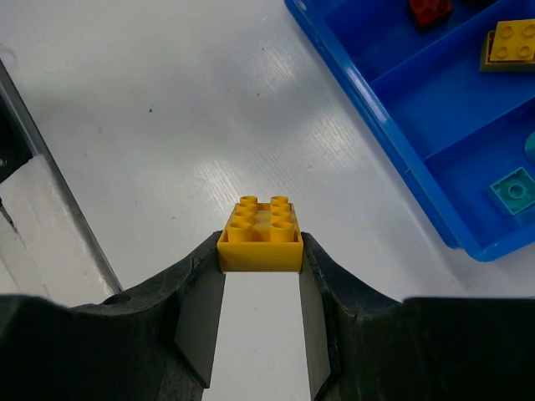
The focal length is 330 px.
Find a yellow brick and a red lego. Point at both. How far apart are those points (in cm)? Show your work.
Yellow brick: pixel (513, 45), depth ≈ 28.0 cm
Red lego: pixel (428, 14), depth ≈ 31.9 cm
Gap across the image ≈ 7.4 cm
Depth gap = 31.9 - 28.0 = 3.9 cm
Distance = sqrt(gap across the image^2 + depth gap^2) = sqrt(7.4^2 + 3.9^2) = 8.4 cm
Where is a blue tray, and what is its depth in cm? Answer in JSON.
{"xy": [452, 124], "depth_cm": 32.4}
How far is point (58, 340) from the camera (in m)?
0.040
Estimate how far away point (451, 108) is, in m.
0.326
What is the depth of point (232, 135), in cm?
38.8
